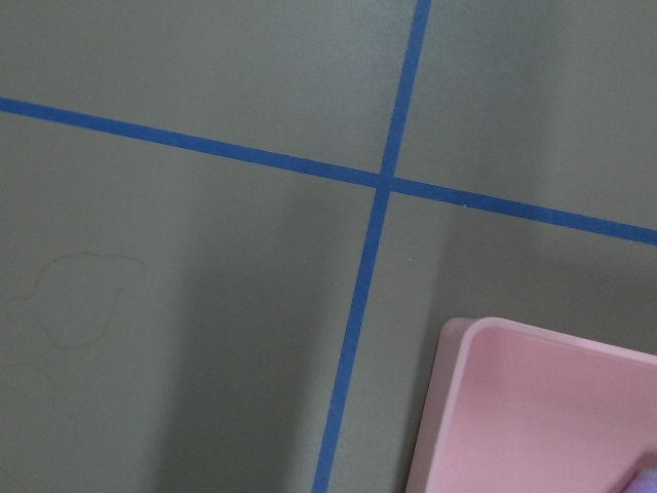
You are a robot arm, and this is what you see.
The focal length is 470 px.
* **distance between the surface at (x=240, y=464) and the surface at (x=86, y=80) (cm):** 30
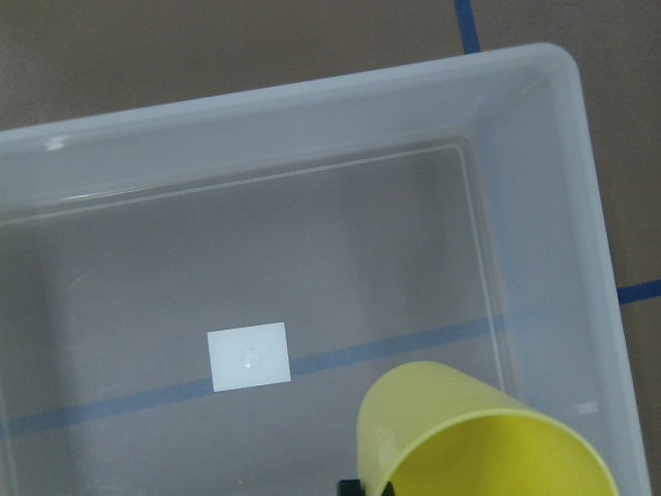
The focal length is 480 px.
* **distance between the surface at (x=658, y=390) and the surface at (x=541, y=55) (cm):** 22
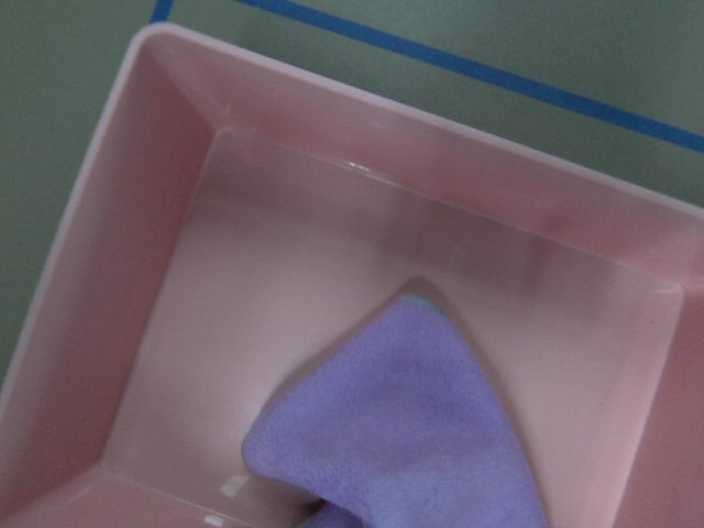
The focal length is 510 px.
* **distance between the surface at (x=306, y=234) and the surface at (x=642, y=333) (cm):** 22
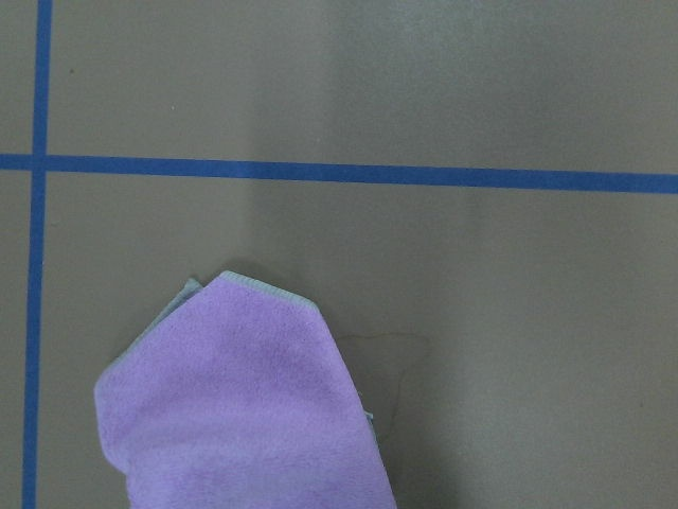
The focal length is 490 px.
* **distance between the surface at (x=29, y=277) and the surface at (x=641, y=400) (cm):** 37
